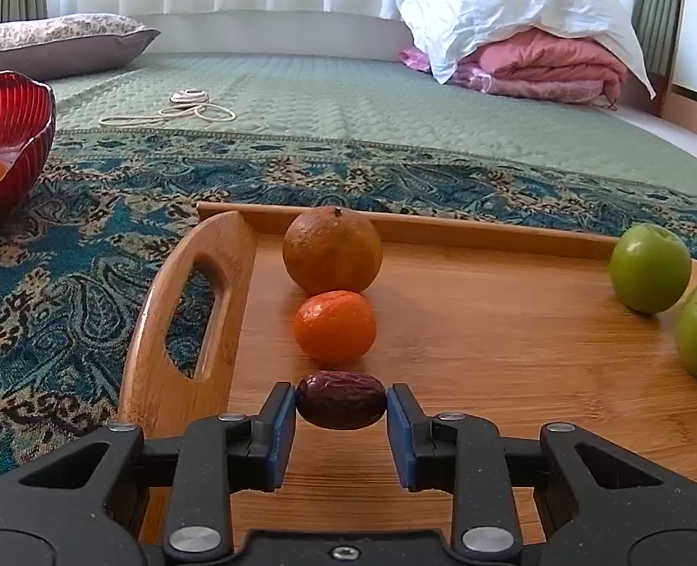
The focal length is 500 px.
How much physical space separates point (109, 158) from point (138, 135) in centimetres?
7.0

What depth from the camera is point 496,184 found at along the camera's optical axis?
497 mm

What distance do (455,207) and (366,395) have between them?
0.31 metres

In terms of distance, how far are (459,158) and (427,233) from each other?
267 mm

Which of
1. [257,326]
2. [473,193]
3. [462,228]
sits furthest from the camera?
[473,193]

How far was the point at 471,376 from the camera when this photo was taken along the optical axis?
22.6 cm

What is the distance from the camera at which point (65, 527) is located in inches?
2.25

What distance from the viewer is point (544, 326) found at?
267mm

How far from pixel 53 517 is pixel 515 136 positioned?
0.84 meters

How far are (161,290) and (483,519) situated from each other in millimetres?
169

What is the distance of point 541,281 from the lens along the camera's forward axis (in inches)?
12.22

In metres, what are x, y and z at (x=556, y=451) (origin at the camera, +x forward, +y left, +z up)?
(0.087, -0.040, -0.033)

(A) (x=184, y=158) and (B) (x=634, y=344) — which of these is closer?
(B) (x=634, y=344)

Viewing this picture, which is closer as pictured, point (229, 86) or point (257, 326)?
point (257, 326)

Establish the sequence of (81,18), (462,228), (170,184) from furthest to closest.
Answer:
1. (81,18)
2. (170,184)
3. (462,228)

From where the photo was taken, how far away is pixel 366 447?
0.18 meters

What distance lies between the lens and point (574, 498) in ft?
0.23

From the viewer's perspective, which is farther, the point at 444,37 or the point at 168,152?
the point at 444,37

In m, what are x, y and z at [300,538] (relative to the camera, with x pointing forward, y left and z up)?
(0.063, 0.007, -0.035)

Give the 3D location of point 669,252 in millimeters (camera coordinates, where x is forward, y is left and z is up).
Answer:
(267, -202, 18)

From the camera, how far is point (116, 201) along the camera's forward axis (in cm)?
35.4

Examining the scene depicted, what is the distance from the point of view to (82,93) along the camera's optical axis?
75.1 cm

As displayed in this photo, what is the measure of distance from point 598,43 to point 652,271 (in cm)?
123.5
